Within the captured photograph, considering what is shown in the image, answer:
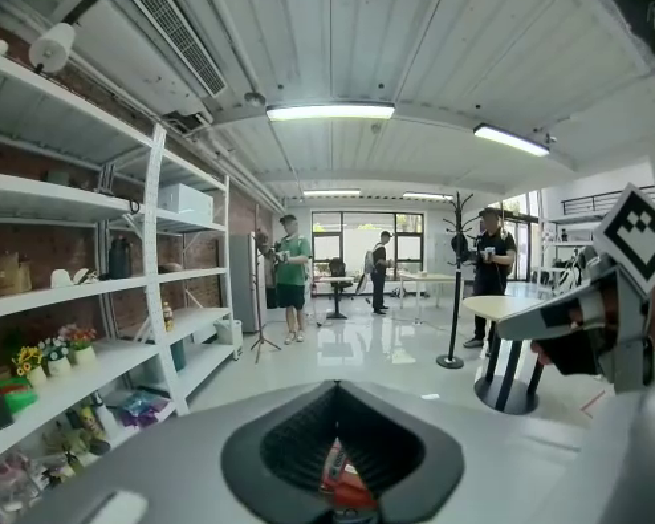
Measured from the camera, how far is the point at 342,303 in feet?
15.507

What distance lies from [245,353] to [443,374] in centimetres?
208.7

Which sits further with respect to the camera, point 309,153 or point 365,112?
point 309,153

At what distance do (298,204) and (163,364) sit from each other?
4.986 metres

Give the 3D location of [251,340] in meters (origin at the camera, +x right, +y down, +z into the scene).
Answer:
(-1.030, 1.023, 2.465)

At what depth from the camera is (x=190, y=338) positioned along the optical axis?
1.919m

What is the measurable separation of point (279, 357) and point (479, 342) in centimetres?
240.6

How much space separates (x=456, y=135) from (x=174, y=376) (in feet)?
13.002

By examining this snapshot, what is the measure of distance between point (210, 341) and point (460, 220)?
317.0 centimetres

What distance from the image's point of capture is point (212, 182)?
165.2cm

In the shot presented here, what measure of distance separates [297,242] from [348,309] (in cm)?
217.2

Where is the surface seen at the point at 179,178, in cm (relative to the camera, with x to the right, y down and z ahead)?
(-125.7, -74.4, 148.4)

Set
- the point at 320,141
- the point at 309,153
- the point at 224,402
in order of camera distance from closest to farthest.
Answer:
the point at 224,402
the point at 320,141
the point at 309,153

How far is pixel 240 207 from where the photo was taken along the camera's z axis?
11.842 ft

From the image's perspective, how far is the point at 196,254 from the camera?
2.294 metres

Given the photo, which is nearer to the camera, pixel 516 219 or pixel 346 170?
pixel 346 170

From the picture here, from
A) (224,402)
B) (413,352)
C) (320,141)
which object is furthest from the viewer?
(320,141)

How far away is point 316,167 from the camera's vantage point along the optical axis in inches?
145.40

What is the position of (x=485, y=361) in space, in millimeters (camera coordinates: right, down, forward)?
(1643, 989, 1566)

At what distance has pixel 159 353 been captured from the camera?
3.052 feet

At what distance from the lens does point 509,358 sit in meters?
0.937

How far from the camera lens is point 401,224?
526.5 centimetres
